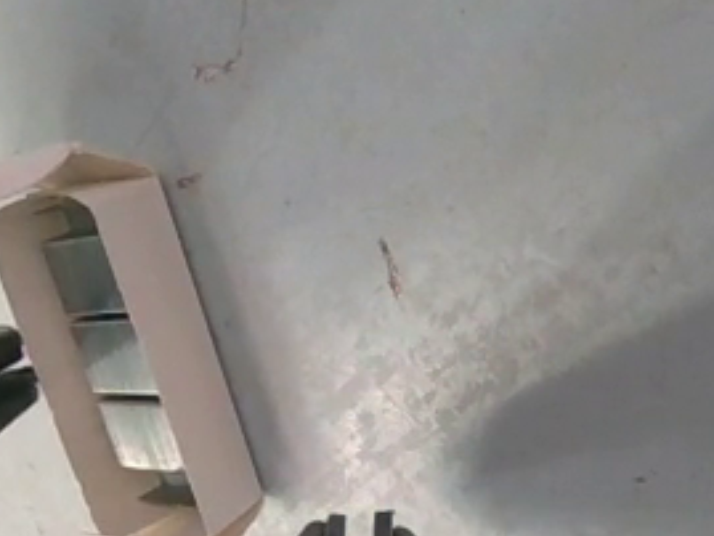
The distance between the camera and the spot at x=325, y=301 comes out to sixteen centimetres.
The distance between the camera and the spot at x=160, y=407 comes out to eighteen centimetres.
The distance between the camera and the spot at x=476, y=306 comes out to fourteen centimetres.
